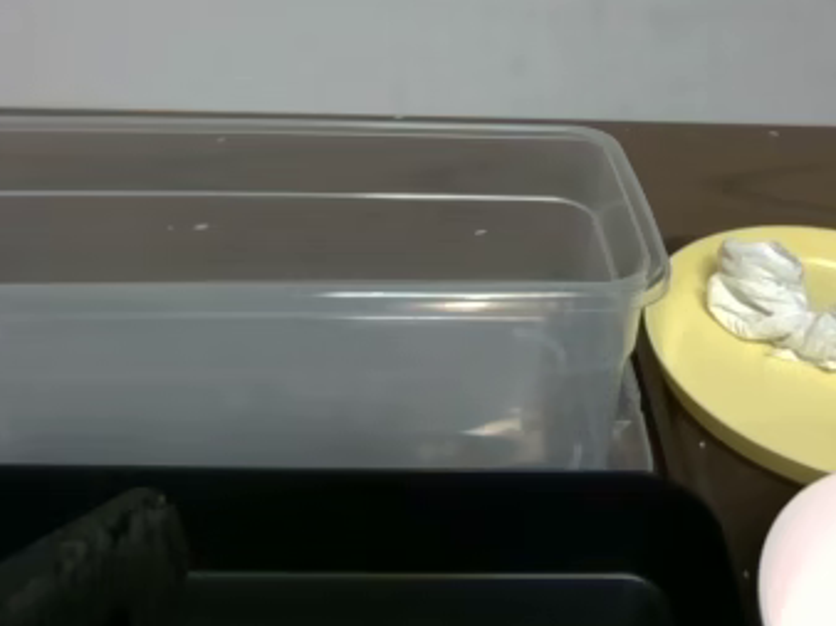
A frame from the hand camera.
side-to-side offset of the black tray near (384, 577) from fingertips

Left by 4.8 cm.

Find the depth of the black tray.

26.7 cm.

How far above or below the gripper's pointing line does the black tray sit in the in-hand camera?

Down by 14.5 cm.

